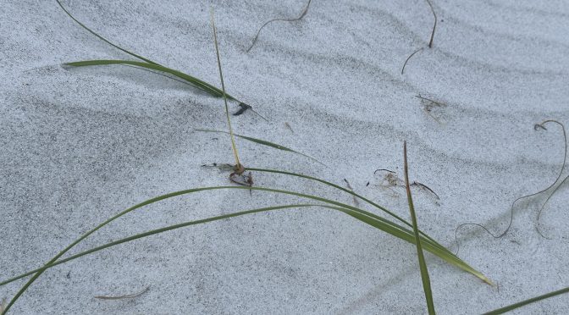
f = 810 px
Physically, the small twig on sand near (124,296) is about 38mm in length.
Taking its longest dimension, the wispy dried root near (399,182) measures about 59mm.
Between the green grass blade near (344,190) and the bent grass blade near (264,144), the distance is 83mm.
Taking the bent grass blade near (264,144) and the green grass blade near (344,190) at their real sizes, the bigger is the green grass blade.
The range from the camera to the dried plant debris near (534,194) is 702mm.
